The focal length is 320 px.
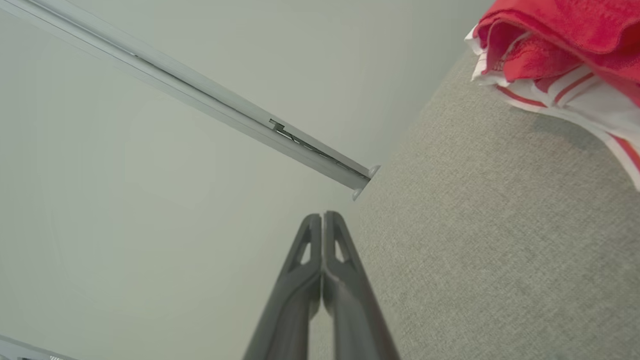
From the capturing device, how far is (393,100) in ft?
2.268

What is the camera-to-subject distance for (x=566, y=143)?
0.178 metres

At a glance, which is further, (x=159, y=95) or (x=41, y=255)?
(x=41, y=255)

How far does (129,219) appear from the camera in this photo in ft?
2.551

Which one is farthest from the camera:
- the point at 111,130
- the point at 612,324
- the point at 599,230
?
the point at 111,130

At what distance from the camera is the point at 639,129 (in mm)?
142

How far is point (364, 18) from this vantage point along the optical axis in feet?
2.053

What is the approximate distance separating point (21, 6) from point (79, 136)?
0.259 m

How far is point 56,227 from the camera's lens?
0.775 metres

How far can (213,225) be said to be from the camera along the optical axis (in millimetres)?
797

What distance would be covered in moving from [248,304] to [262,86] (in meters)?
0.610

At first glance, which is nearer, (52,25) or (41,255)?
(52,25)

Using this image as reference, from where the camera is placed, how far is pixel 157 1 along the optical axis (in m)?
0.600

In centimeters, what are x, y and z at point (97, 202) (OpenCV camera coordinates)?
(-54.3, 5.4, 75.5)

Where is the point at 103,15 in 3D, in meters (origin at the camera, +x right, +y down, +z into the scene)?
(-0.414, -0.314, 0.601)

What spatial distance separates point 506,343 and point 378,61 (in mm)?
599

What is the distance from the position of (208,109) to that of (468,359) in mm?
659

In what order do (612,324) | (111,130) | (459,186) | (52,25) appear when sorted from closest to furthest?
(612,324) → (459,186) → (52,25) → (111,130)

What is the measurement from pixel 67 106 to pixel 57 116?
35 mm

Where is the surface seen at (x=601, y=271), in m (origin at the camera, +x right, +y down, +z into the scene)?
(0.122, 0.040, 0.133)

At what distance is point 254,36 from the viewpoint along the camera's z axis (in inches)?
24.87

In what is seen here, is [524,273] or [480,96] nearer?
[524,273]

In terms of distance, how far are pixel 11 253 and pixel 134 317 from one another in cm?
35.7
